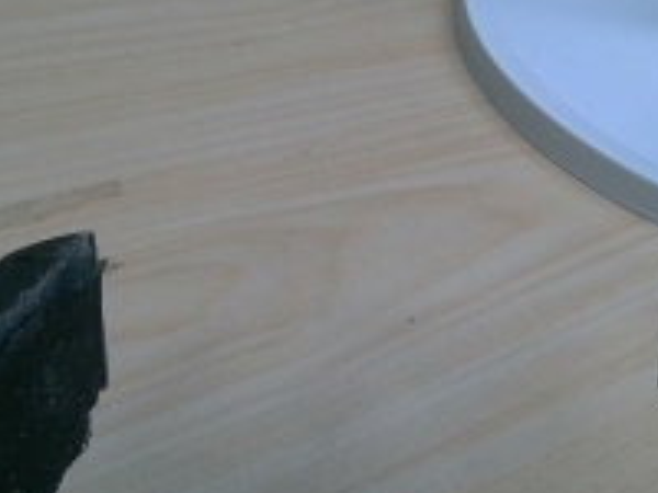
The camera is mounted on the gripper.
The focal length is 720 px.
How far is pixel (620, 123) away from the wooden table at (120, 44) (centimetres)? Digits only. 16
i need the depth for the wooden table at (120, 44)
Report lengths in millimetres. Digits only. 238
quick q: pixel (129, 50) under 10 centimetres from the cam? no
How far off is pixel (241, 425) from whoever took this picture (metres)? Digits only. 0.15
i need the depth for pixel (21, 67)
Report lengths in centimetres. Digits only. 23
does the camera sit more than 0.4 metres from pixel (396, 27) no
